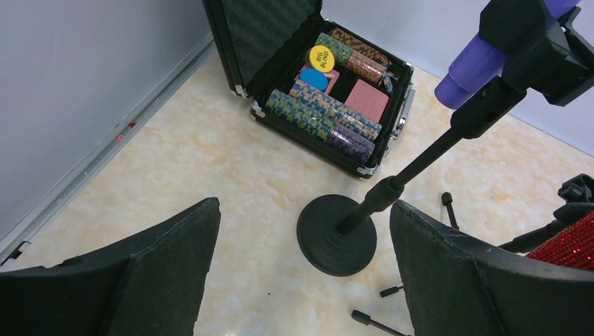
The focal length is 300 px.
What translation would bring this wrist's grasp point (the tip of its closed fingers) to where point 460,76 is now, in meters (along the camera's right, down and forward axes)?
(0.114, -0.085, 0.066)

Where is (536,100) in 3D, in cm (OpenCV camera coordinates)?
(53.3, -15.3, 67.8)

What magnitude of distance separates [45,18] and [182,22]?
0.224 metres

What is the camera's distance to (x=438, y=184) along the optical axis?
0.508 metres

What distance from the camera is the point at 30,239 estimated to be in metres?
0.308

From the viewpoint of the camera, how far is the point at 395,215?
0.140m

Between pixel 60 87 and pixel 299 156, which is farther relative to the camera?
pixel 299 156

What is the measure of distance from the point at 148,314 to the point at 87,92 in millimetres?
369

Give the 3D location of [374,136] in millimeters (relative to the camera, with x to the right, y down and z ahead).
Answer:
(111, -49, 463)

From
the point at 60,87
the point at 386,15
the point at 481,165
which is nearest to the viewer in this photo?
the point at 60,87

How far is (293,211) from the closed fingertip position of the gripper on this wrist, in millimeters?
261

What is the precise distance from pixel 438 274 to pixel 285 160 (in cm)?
35.9

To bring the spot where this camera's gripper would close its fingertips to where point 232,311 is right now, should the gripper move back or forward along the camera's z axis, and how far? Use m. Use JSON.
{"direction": "forward", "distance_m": 0.176}

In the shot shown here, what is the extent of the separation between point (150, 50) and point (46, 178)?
0.215 metres

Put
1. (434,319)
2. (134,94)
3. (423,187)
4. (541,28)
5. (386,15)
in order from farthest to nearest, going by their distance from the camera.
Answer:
(386,15), (423,187), (134,94), (541,28), (434,319)

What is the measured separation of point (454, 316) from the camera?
84 millimetres

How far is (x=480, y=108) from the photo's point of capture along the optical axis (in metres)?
0.189

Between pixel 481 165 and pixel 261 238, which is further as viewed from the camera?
pixel 481 165

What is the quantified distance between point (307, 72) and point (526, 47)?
390mm

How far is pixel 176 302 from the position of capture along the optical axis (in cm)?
10.2

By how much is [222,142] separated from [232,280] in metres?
0.189

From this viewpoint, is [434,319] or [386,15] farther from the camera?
[386,15]

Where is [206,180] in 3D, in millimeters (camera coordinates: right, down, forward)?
(-123, 16, 394)

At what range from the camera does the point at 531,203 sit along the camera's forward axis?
0.552m

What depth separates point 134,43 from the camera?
39.3 cm

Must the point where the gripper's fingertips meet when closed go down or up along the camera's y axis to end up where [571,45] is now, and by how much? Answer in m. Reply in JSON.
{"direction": "up", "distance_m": 0.084}

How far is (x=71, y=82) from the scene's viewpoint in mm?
330
